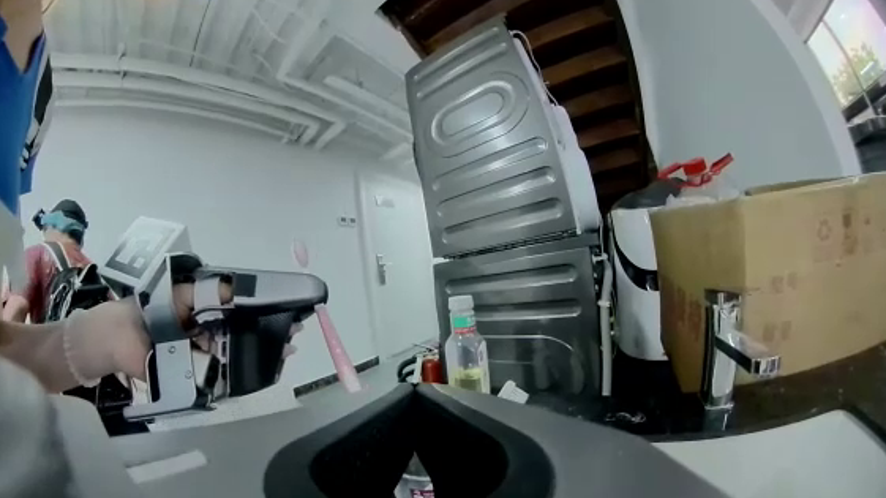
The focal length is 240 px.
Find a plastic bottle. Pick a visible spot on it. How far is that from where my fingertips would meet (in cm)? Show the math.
Where the fingertips would meet: pixel (402, 375), depth ≈ 10.7 cm
Plastic bottle: pixel (465, 348), depth ≈ 37.0 cm
Forward = object depth - fingertip depth = 37.0 - 10.7 = 26.3 cm
Right of the fingertips ≈ 8.5 cm
Down from the fingertips ≈ 8.6 cm
Total distance = √(forward² + right² + down²) = √(26.3² + 8.5² + 8.6²) = 28.9 cm
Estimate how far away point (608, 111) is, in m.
1.27
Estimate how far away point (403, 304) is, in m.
2.73
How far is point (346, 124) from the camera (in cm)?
189.9
